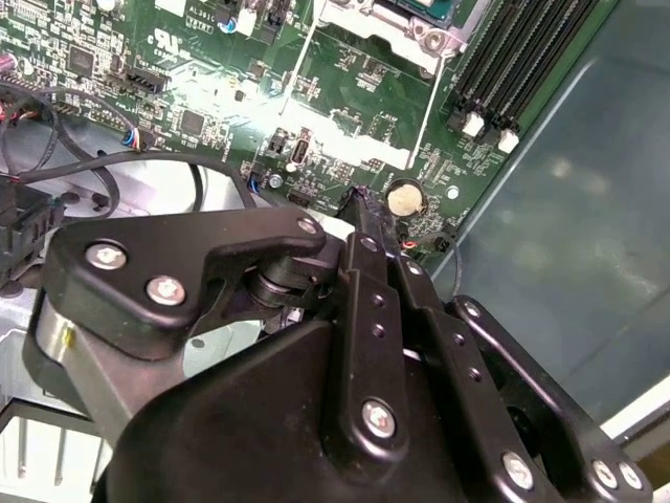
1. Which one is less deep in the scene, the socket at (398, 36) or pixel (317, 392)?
Pixel (317, 392).
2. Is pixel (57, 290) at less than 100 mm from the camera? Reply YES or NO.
YES.
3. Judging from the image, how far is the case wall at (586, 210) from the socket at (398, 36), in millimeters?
112 mm.
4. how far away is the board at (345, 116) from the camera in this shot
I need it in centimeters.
21.7 cm.
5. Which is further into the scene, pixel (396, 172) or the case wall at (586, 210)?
Pixel (396, 172).
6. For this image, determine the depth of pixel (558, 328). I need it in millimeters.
155 mm.
